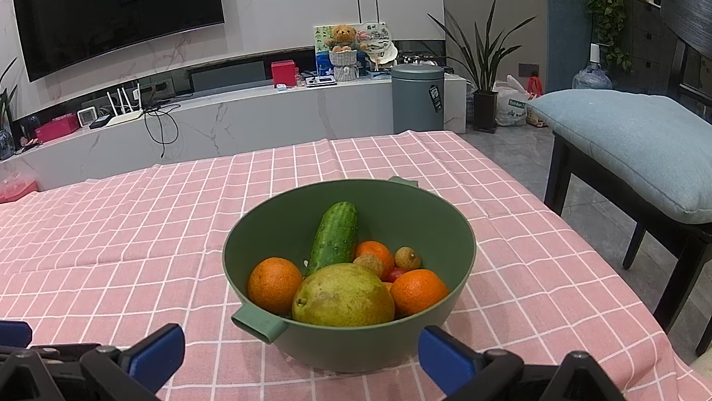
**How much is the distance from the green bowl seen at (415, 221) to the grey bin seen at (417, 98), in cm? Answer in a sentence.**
The straight-line distance between the green bowl seen at (415, 221) and the grey bin seen at (417, 98) is 134.8 cm.

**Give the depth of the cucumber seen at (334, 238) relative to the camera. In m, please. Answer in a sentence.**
From where the picture was taken, the cucumber seen at (334, 238) is about 0.311 m away.

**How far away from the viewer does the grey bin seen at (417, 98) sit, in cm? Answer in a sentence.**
The z-distance from the camera to the grey bin seen at (417, 98) is 148.8 cm.

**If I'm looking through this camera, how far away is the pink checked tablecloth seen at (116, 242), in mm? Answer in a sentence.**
Looking through the camera, the pink checked tablecloth seen at (116, 242) is about 469 mm away.

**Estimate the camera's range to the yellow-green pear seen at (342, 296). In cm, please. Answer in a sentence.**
The camera is separated from the yellow-green pear seen at (342, 296) by 21.2 cm.

